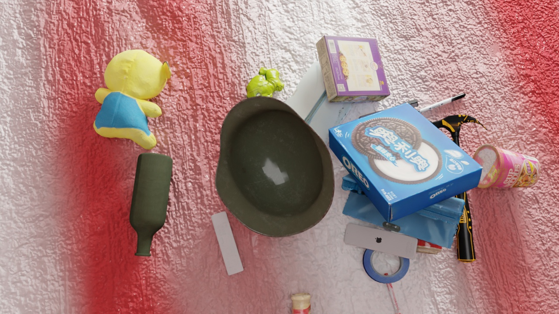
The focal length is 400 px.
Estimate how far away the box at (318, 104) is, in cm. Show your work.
Opposite edges: (300, 81), (341, 122)
Actual span ≈ 13.1 cm
Span in the image = √((341 - 300)² + (122 - 81)²) = 58 px
Depth = focal length · actual span / span in the image = 400 · 13.1 / 58 = 90.3 cm
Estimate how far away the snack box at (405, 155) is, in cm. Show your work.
Opposite edges: (329, 130), (478, 183)
Actual span ≈ 31.2 cm
Span in the image = √((478 - 329)² + (183 - 130)²) = 158 px
Depth = focal length · actual span / span in the image = 400 · 31.2 / 158 = 79.0 cm
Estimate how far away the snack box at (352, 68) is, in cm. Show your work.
Opposite edges: (317, 42), (389, 94)
Actual span ≈ 20.0 cm
Span in the image = √((389 - 317)² + (94 - 42)²) = 89 px
Depth = focal length · actual span / span in the image = 400 · 20.0 / 89 = 89.9 cm
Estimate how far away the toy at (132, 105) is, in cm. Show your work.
Opposite edges: (140, 49), (121, 138)
Actual span ≈ 19.5 cm
Span in the image = √((140 - 121)² + (138 - 49)²) = 91 px
Depth = focal length · actual span / span in the image = 400 · 19.5 / 91 = 85.7 cm
